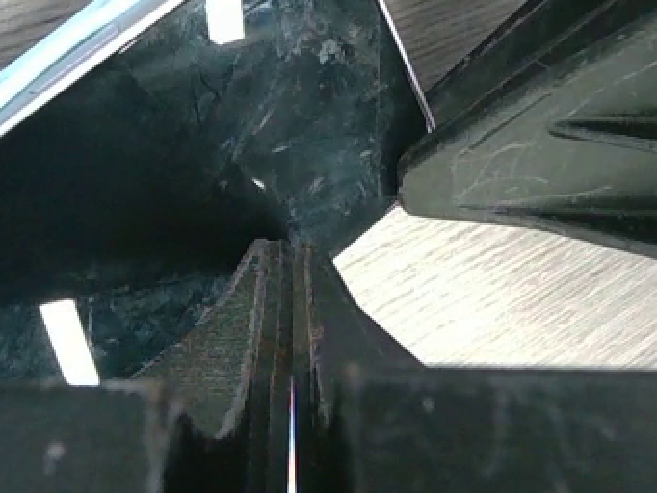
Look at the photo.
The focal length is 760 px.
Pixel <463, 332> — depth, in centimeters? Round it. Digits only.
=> 23
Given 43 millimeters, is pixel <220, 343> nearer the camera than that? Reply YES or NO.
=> NO
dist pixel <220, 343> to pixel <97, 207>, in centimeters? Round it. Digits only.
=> 5
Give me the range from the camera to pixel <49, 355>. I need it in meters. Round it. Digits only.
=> 0.14
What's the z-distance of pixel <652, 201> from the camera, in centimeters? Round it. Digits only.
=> 15
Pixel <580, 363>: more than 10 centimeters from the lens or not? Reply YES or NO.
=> YES
